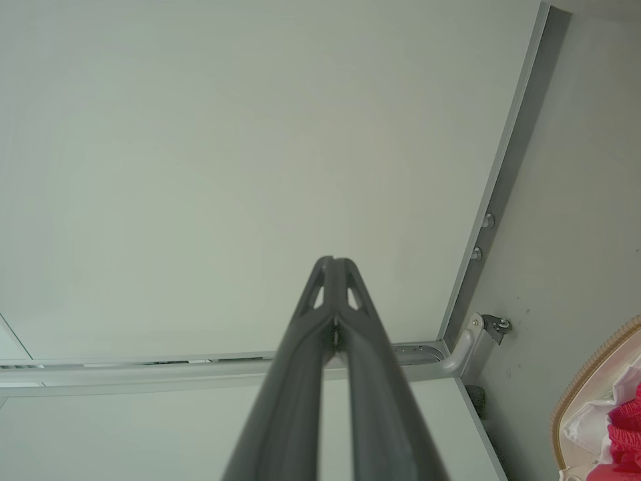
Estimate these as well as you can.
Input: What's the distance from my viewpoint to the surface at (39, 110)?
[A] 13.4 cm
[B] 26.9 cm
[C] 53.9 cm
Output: [C]
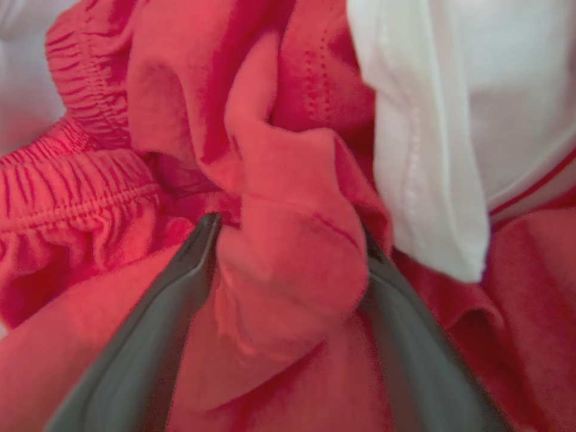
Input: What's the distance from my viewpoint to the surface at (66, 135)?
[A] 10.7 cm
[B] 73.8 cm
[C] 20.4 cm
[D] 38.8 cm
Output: [A]
